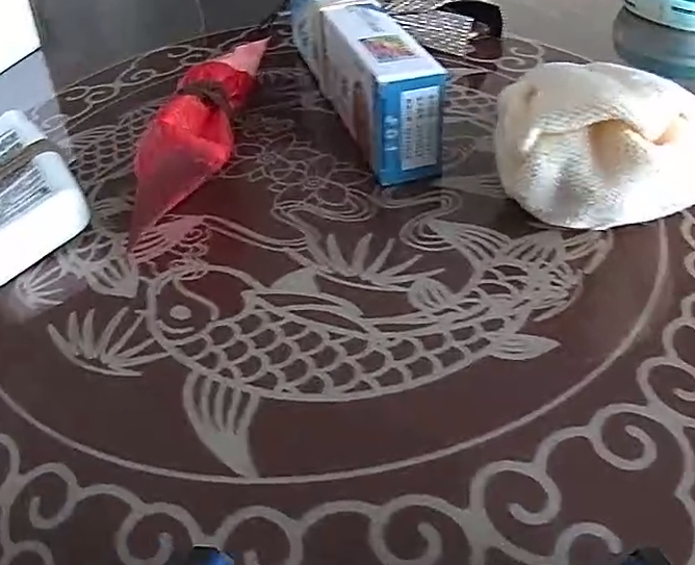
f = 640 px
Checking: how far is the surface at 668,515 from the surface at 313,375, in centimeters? Straight line: 9 cm.
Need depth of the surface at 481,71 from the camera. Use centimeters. I'd say 28 cm.
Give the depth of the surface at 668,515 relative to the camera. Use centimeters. Roughly 12 cm.
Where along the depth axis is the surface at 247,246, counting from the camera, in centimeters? Estimated at 20 cm.
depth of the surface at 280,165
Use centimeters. Somewhere near 23 cm.
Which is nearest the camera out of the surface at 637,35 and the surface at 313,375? It looks like the surface at 313,375 is nearer.
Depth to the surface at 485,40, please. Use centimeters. Approximately 31 cm.
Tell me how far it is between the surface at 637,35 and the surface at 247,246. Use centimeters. approx 27 cm
